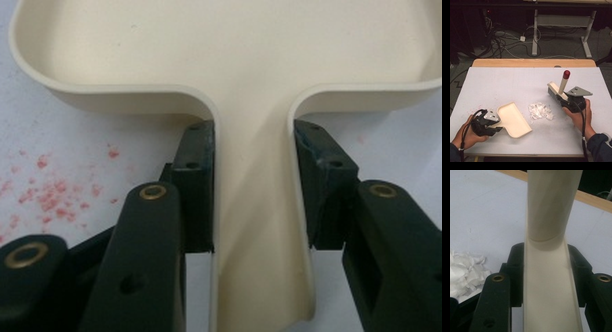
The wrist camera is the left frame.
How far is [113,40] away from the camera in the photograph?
124 mm

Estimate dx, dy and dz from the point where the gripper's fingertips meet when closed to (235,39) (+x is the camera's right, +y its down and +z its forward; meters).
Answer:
(-0.004, -0.048, 0.016)

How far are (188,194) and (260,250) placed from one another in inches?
1.36

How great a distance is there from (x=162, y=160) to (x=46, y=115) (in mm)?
59

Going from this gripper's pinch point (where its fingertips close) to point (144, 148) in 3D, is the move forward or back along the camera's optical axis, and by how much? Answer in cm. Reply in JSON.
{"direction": "forward", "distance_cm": 3.1}

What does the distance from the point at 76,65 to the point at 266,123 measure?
78 mm

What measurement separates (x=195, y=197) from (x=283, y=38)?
84mm

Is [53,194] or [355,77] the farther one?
[53,194]

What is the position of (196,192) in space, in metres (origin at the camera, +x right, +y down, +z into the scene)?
(-0.006, 0.007, 0.076)

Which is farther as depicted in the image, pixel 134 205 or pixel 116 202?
pixel 116 202

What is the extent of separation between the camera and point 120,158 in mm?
138

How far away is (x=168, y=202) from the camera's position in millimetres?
69

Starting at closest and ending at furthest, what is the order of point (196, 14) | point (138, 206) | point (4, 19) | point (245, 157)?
point (138, 206), point (245, 157), point (196, 14), point (4, 19)

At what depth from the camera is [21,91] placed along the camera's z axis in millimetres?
146

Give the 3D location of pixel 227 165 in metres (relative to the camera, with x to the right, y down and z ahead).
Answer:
(0.002, 0.000, 0.105)

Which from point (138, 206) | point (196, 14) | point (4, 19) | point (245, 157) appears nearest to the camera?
point (138, 206)

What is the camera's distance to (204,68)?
0.390ft

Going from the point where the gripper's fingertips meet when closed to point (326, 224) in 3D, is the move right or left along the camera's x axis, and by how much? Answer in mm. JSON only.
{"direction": "right", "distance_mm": 17}

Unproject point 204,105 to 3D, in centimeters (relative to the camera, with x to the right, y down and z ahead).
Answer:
(-0.5, -2.0, 10.1)

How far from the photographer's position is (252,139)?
10.8 cm

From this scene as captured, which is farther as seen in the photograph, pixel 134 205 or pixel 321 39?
pixel 321 39

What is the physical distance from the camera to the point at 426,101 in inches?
5.30

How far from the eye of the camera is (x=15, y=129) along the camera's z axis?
143 millimetres

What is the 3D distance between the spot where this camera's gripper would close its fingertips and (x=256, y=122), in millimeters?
12

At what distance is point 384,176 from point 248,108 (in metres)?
0.071

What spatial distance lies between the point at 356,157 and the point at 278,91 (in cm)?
5.0

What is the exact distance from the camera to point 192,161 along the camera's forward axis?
0.079 metres
